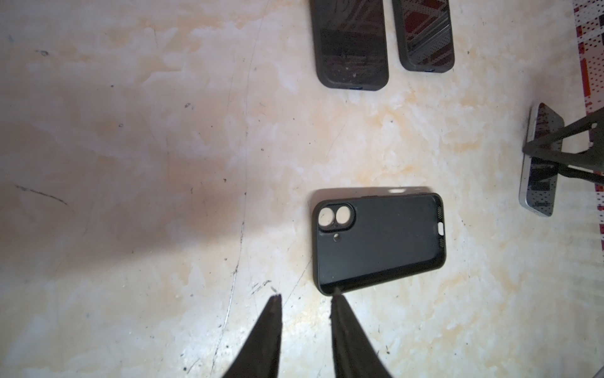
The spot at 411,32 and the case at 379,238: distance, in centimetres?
about 19.8 centimetres
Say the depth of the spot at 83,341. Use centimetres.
about 12.5 centimetres
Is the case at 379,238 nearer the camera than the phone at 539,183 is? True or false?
true
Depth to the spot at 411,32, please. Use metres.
about 0.217 metres
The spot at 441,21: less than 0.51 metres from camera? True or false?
true
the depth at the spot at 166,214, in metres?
about 0.142 metres
